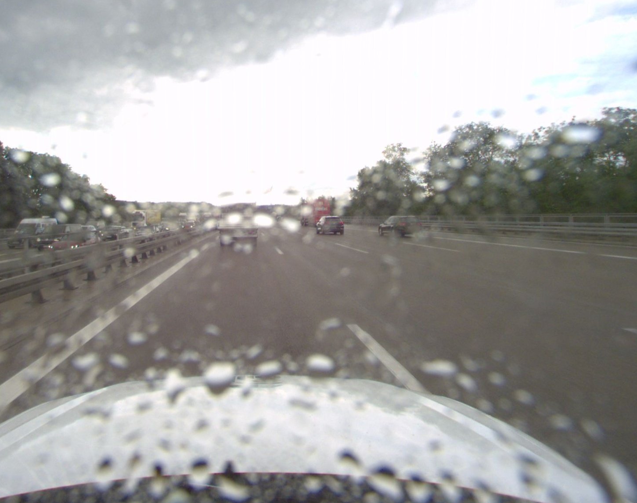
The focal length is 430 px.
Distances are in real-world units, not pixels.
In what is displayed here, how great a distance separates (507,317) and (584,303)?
1.98 m

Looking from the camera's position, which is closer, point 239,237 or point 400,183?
point 239,237

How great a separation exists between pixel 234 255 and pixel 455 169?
235 ft

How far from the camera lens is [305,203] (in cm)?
7347

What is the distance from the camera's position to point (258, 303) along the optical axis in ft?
24.7

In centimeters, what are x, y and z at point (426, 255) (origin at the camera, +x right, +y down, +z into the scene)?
(379, 9, 1693)

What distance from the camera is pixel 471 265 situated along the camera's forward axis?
1346cm

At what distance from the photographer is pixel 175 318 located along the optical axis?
6254 millimetres

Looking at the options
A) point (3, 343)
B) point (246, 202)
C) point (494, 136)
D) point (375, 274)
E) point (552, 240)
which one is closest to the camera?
point (3, 343)

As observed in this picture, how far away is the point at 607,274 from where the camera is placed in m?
12.0

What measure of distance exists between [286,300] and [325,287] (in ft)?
4.87

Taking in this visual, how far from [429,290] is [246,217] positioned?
13977 mm

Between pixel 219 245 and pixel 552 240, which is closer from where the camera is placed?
pixel 219 245

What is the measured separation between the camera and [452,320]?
666 centimetres

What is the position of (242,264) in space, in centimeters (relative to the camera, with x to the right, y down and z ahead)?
(-248, 42, 1336)

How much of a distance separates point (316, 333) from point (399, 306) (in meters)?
2.28

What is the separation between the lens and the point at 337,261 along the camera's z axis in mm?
14562

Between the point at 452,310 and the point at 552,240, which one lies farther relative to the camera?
the point at 552,240

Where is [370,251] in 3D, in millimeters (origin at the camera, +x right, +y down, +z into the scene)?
(1987, -27, 18560)

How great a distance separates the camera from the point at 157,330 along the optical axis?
5705mm

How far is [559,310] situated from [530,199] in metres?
44.3

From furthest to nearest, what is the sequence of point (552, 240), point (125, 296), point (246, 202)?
point (552, 240), point (246, 202), point (125, 296)

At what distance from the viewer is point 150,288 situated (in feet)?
29.2
